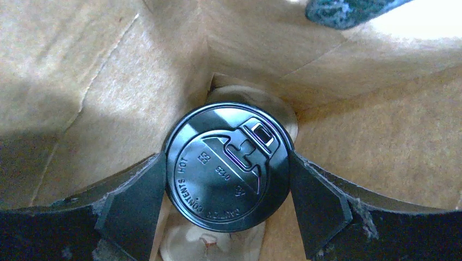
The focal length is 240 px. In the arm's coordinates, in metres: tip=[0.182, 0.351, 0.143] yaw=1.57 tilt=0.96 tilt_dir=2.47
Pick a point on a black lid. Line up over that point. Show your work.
Black lid: pixel (228, 146)
Spot straight below the gripper: (227, 157)
Gap right in the picture ≈ 0.000 m
Gap up in the picture ≈ 0.008 m
Picture right, in the arm's axes = (cos(yaw), sin(yaw)) = (cos(1.57), sin(1.57)) = (0.001, 1.000)
Picture up, in the arm's axes = (-sin(yaw), cos(yaw)) = (-1.000, 0.001)
Move = gap right * picture right + gap up * picture up = 0.000 * (0.001, 1.000) + 0.008 * (-1.000, 0.001) = (-0.008, 0.000) m
Target = tip + move = (0.182, 0.351) + (-0.008, 0.000) = (0.174, 0.351) m
Length of the move = sqrt((-0.008)^2 + 0.000^2) = 0.008 m
Lined up to begin with (within 0.02 m)? 0.008 < 0.02, so yes
